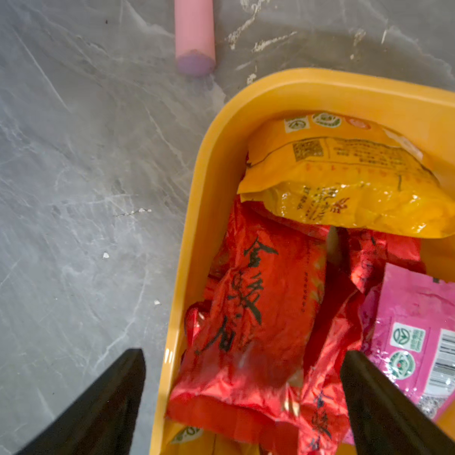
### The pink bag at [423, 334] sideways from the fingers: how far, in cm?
Right: 9.6 cm

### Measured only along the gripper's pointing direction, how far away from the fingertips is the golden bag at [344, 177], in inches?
1.7 in

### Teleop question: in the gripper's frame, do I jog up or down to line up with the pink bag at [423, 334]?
Down

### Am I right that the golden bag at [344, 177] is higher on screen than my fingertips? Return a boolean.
True

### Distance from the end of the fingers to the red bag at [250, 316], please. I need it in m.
0.017 m

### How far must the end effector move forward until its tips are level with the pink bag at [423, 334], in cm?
2.9 cm

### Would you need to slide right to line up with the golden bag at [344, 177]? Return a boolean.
True

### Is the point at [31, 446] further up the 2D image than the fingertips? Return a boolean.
False

